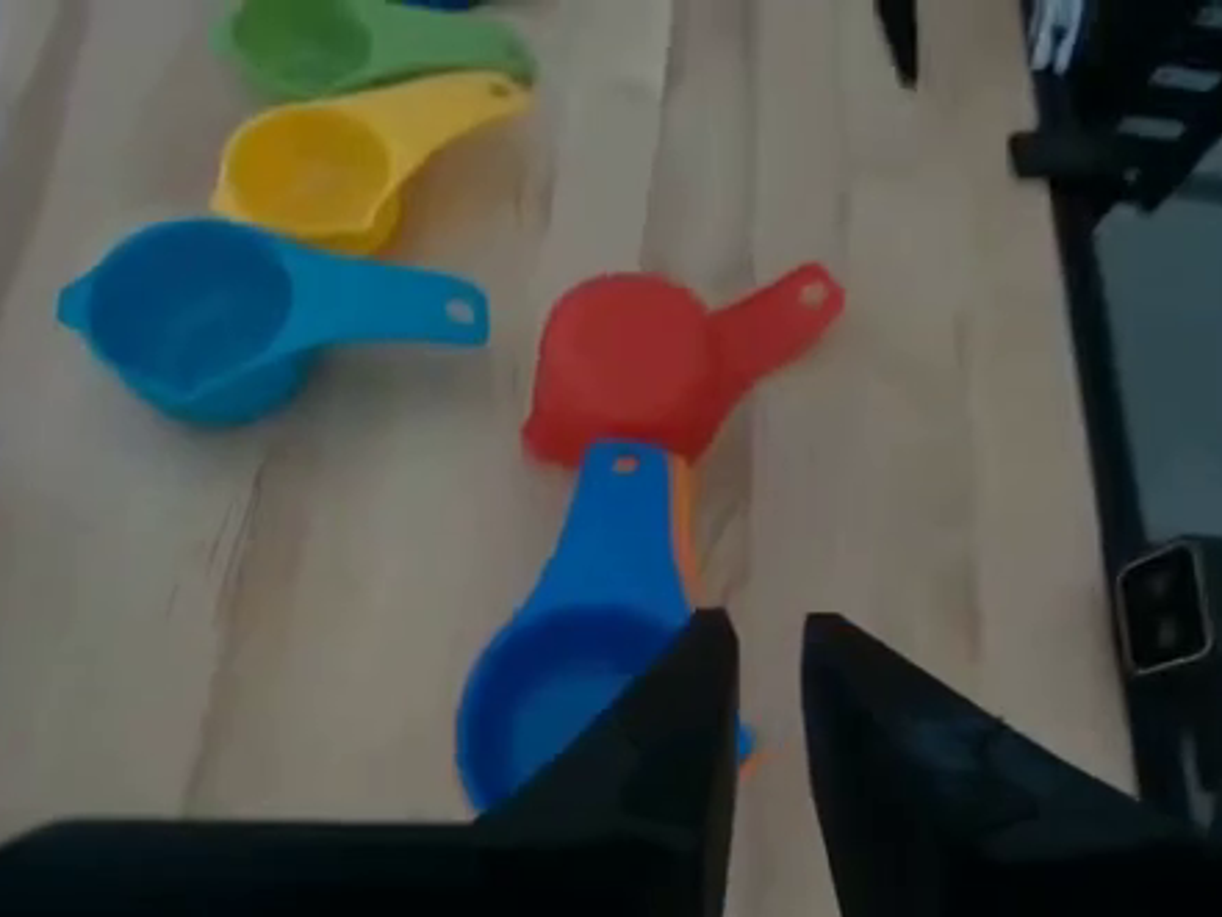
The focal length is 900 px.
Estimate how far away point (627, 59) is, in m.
0.433
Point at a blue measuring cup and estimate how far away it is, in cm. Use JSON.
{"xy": [211, 306], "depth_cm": 33.5}
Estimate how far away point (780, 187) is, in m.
0.415
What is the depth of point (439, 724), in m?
0.298
